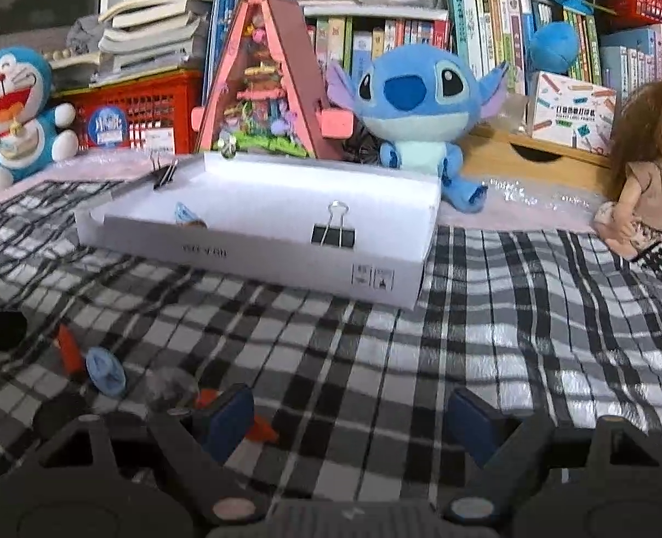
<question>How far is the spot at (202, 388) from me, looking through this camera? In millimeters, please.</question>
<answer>189 mm</answer>
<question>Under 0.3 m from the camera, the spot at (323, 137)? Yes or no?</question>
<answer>no</answer>
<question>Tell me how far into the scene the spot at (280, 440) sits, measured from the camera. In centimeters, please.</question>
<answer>16.5 cm</answer>
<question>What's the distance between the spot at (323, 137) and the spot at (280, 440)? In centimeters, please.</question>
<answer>39.8 cm</answer>
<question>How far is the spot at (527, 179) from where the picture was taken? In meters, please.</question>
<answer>0.493 m</answer>
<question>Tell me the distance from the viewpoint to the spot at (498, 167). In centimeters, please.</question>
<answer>50.2 cm</answer>
